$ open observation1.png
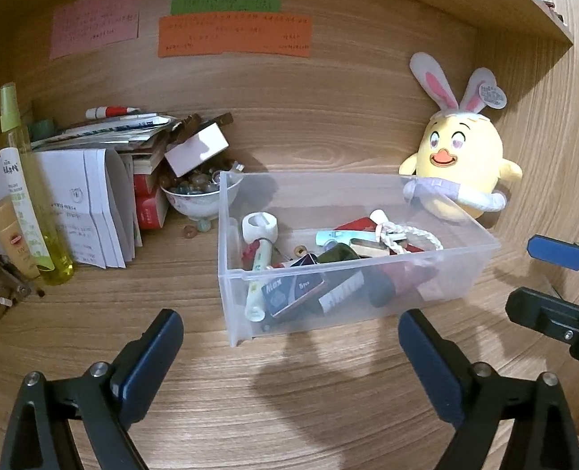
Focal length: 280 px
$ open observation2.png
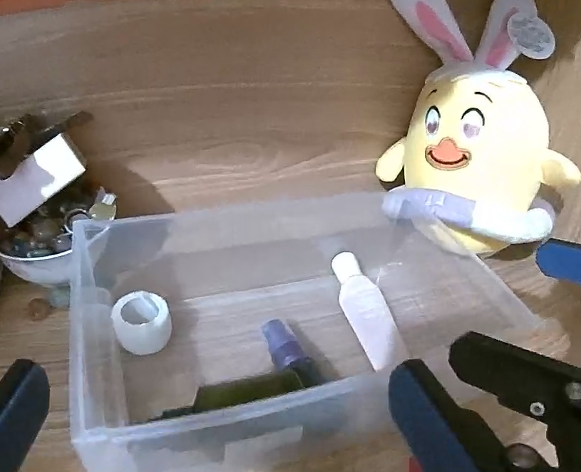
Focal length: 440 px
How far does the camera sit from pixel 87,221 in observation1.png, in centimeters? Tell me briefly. Close to 21.7 cm.
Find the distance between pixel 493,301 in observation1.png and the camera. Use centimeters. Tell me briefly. 24.5 cm or so.
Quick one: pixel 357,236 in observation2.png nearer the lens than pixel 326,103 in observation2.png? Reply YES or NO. YES.
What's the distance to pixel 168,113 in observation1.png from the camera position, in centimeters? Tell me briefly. 32.4 cm, roughly.
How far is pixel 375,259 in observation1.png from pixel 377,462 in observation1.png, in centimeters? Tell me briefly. Just about 14.2 cm.
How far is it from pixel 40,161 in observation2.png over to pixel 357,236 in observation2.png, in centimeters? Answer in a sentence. My estimate is 25.0 cm.
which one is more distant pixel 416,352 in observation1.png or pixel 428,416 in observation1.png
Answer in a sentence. It would be pixel 428,416 in observation1.png.
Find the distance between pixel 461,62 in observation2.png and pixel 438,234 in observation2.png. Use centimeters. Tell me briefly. About 18.7 cm apart.
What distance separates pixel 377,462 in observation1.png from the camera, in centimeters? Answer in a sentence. It's 12.3 cm away.
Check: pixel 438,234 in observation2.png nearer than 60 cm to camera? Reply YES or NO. YES.
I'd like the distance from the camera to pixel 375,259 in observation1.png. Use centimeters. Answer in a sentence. It's 18.1 cm away.
